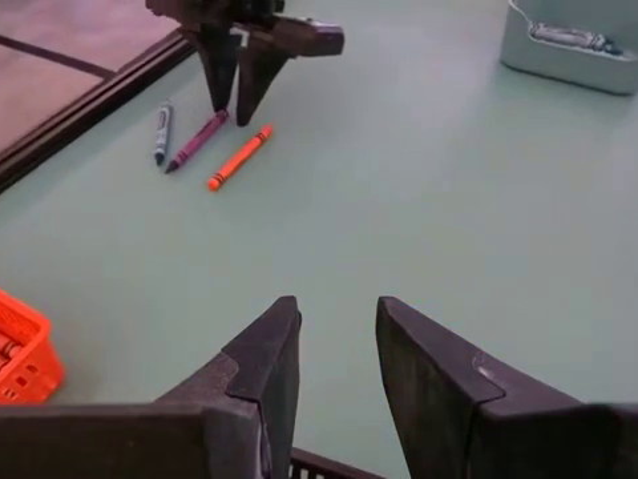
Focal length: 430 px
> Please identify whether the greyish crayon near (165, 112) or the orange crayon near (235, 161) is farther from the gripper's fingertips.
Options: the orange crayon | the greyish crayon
the greyish crayon
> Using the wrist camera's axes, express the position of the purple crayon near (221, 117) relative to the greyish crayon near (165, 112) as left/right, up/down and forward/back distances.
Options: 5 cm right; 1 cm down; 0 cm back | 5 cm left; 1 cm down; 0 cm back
5 cm right; 1 cm down; 0 cm back
